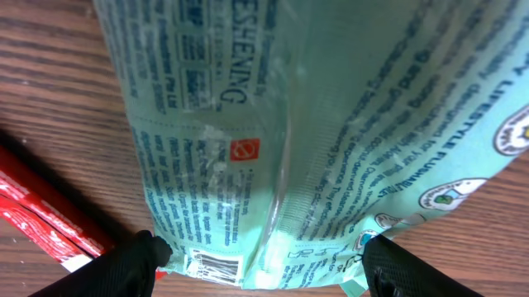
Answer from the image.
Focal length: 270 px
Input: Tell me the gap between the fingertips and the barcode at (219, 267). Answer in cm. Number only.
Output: 1.7
